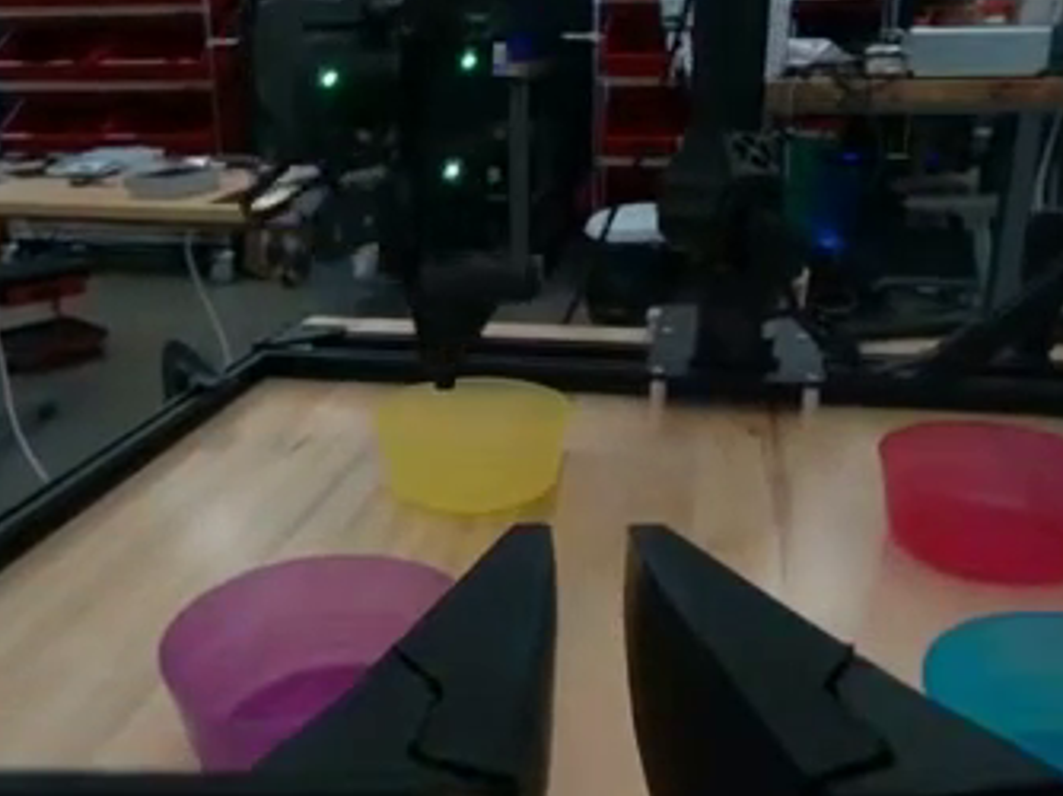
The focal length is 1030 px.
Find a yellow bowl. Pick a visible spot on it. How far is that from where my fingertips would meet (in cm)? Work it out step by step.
Where the fingertips would meet: pixel (608, 585), depth: about 11.0 cm
Yellow bowl: pixel (466, 437), depth: about 59.3 cm
Forward = object depth - fingertip depth = 59.3 - 11.0 = 48.3 cm
Right of the fingertips: about -3.7 cm
Down from the fingertips: about 0.0 cm
Distance = sqrt(forward^2 + right^2 + down^2) = sqrt(48.3^2 + (-3.7)^2 + 0.0^2) = 48.4 cm
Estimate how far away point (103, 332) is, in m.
3.777
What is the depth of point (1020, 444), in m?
0.562
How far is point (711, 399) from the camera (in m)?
0.754
